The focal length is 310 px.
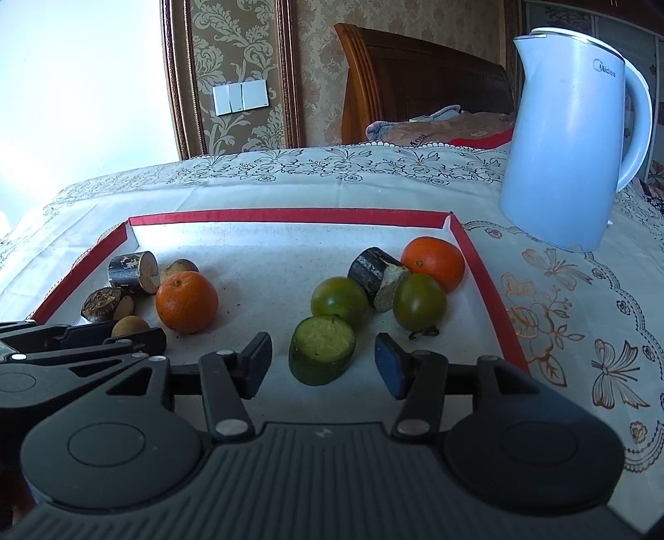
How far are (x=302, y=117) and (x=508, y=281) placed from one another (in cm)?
97.8

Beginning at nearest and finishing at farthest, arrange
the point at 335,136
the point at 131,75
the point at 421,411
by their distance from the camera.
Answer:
1. the point at 421,411
2. the point at 131,75
3. the point at 335,136

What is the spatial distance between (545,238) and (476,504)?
12.71 inches

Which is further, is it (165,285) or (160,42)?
(160,42)

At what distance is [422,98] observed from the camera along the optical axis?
1.187 metres

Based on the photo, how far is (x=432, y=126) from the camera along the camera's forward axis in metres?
1.018

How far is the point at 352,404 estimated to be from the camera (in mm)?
148

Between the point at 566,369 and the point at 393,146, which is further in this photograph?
the point at 393,146

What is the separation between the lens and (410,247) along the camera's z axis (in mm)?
202

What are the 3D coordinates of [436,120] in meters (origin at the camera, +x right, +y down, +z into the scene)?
(0.498, -0.617, 1.177)

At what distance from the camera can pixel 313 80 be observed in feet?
3.193

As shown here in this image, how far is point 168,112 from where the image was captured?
2.295 feet

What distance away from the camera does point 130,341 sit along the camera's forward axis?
13.7cm

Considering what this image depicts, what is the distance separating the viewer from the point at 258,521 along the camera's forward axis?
0.109ft

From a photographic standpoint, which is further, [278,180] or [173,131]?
[173,131]

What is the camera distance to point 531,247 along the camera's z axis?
252mm

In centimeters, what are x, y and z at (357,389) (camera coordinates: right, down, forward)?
(1.9, 6.7, 15.5)

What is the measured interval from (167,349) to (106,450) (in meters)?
0.155

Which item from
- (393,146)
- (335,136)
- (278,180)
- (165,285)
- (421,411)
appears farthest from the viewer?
(335,136)

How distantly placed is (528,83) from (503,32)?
8.186 feet

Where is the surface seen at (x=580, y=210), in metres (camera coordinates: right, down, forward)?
(0.267, -0.054, 0.233)

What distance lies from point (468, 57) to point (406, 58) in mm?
714

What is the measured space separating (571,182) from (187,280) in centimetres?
35.2
